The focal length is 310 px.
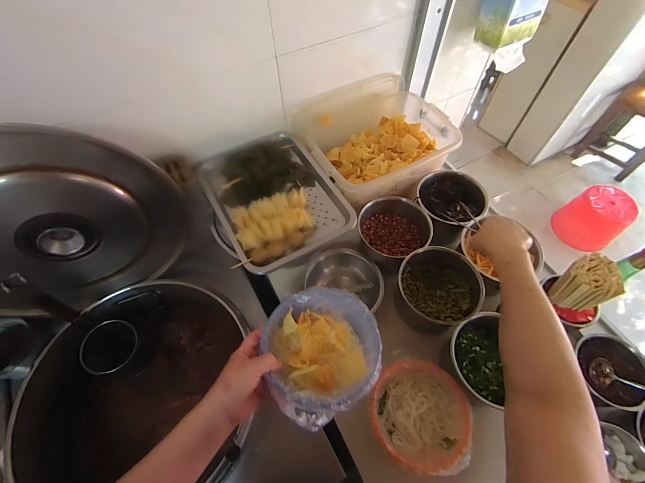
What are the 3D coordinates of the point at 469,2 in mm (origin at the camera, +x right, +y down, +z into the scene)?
(376, -609, 786)

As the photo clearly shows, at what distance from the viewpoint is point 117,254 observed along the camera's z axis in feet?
2.28

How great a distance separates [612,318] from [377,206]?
1.86 metres

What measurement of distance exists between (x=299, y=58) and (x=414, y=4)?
0.30 meters

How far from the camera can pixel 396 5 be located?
0.71 m

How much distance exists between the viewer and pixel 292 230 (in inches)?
24.30

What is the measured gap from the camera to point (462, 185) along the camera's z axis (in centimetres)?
80.8

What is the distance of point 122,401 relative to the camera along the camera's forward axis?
803mm

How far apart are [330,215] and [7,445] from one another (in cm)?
81.3

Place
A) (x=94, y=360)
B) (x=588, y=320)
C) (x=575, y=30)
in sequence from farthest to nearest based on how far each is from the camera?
(x=575, y=30) → (x=94, y=360) → (x=588, y=320)

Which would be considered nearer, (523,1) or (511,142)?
(523,1)

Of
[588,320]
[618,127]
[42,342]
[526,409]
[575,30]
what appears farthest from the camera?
[618,127]

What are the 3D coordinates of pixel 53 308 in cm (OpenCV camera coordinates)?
(-54.8, 13.6, 62.8)

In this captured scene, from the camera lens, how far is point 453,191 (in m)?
0.83

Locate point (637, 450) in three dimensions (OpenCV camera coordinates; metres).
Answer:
(0.572, 0.381, 0.560)

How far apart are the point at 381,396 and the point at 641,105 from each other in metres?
2.38

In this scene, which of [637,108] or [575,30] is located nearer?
[575,30]

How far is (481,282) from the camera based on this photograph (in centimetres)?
65.7

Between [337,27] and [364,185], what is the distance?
35.7 centimetres

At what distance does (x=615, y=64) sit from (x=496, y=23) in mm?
1679

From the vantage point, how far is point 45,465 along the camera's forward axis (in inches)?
25.30

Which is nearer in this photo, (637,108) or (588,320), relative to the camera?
(588,320)

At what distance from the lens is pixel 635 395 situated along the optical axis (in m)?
0.61
